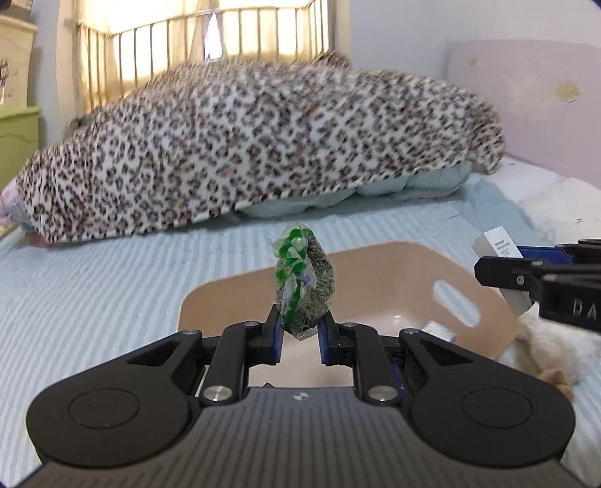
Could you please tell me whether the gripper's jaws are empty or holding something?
Holding something
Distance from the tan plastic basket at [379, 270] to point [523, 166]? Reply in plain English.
In the real scene, point [523, 166] and the tan plastic basket at [379, 270] are separated by 84.3 cm, point to point.
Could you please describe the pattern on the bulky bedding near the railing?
It has a leopard-style print of dark spots on a pale background.
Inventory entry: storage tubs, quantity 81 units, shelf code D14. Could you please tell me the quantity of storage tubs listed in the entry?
81 units
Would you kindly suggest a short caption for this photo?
Robot gripper at work over a bed
